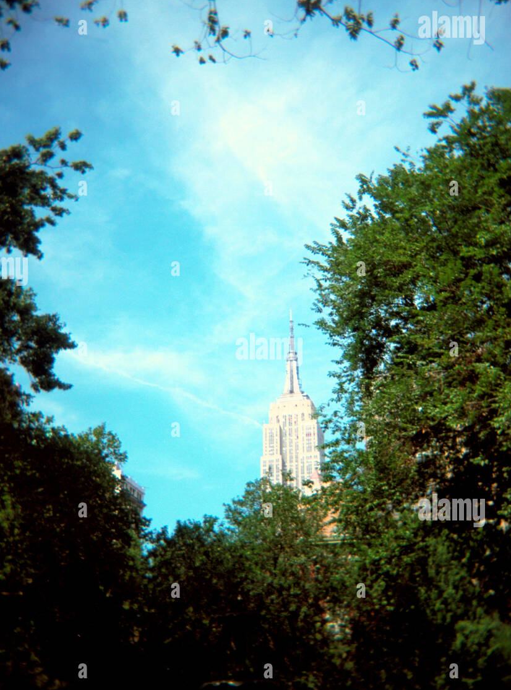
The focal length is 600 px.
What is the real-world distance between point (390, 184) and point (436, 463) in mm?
10567

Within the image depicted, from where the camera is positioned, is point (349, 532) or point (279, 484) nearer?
point (349, 532)

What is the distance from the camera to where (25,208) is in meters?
13.0

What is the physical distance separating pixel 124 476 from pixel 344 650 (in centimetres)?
905

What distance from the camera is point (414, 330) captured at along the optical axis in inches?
762

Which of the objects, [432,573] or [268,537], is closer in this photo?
[432,573]

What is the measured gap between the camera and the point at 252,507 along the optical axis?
80.1 ft

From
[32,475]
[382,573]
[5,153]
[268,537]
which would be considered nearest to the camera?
[5,153]

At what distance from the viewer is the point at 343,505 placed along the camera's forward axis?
18.7 metres

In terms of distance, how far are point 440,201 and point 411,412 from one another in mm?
6312

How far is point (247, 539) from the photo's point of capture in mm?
21789

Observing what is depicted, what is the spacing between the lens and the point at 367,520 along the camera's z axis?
17.9 m

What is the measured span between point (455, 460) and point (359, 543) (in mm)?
3964

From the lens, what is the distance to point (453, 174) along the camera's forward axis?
17653 millimetres

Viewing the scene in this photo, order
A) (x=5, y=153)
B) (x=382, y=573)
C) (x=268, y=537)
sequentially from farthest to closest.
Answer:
(x=268, y=537) > (x=382, y=573) > (x=5, y=153)

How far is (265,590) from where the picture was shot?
19512 millimetres

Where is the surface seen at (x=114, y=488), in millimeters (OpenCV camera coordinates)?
(-4705, 4793, 19716)

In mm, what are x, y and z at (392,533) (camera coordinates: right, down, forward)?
(4046, 5552, 17199)

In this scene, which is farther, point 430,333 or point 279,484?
point 279,484

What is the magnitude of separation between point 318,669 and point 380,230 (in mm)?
14262

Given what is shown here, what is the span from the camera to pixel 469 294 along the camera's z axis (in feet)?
52.7

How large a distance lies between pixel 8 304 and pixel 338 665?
14.0m

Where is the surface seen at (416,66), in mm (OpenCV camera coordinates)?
(2440, -4195, 9201)
